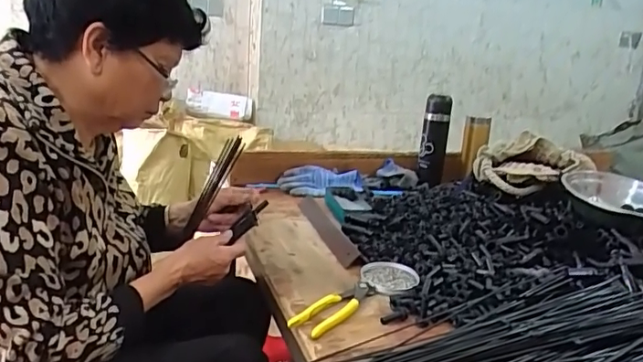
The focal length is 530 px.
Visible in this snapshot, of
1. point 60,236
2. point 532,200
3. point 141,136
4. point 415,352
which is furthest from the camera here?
point 141,136

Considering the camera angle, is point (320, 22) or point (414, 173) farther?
point (320, 22)

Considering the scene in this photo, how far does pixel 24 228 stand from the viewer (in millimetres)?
609

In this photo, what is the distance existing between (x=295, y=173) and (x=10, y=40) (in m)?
0.64

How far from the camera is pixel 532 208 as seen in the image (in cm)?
107.8

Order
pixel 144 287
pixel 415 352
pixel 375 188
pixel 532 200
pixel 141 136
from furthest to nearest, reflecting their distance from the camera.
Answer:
pixel 141 136 > pixel 375 188 > pixel 532 200 > pixel 144 287 > pixel 415 352

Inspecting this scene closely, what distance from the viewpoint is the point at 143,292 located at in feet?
2.40

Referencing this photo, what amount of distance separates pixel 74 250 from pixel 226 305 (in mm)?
282

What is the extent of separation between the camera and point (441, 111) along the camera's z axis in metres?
1.24

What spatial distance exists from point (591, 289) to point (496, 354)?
24.1 centimetres

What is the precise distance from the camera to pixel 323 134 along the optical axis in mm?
2827

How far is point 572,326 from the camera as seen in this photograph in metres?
0.65

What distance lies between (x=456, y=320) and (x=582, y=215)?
0.43m

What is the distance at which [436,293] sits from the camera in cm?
75.9

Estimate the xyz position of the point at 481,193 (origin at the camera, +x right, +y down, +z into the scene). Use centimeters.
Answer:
(34.3, 2.6, 113.8)

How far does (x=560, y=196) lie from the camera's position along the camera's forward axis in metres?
1.09

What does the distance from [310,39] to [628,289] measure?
2300 millimetres

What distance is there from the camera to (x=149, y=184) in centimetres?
199.9

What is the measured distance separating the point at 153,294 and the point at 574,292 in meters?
0.59

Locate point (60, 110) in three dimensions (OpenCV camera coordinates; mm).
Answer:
(-341, -93, 695)

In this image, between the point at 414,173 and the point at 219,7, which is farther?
the point at 219,7

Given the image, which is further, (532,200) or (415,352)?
(532,200)

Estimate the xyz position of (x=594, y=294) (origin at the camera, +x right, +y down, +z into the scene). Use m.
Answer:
(0.374, 0.156, 0.728)
